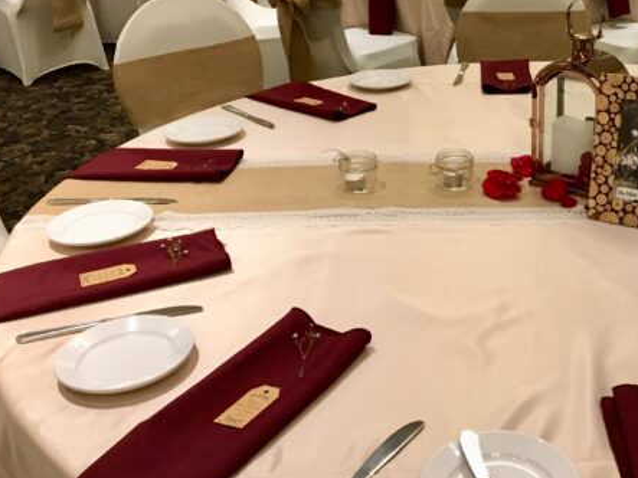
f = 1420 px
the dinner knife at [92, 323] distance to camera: 198 centimetres
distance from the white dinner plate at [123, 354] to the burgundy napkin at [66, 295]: 19 centimetres
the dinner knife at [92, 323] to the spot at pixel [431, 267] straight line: 50 centimetres
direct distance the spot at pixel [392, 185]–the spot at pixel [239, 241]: 33 centimetres
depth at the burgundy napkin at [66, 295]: 203 centimetres
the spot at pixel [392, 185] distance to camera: 242 centimetres
